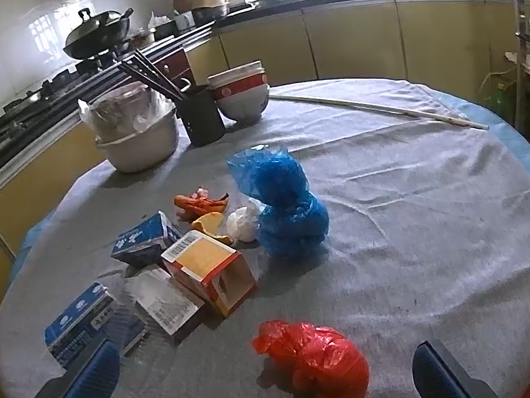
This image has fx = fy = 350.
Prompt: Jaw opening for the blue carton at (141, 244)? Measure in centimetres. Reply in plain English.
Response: The blue carton at (141, 244) measures 4.9 cm across.

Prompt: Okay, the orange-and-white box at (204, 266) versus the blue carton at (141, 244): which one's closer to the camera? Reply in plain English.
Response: Of the orange-and-white box at (204, 266) and the blue carton at (141, 244), the one in front from the camera's view is the orange-and-white box.

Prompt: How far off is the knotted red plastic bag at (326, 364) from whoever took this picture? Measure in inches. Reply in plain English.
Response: The range from the camera to the knotted red plastic bag at (326, 364) is 8.4 in.

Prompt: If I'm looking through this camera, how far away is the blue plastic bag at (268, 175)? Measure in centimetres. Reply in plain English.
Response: The camera sees the blue plastic bag at (268, 175) at a depth of 30.1 cm.

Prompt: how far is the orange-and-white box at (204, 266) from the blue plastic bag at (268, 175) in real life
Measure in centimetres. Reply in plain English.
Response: From the blue plastic bag at (268, 175) to the orange-and-white box at (204, 266) it is 9.9 cm.

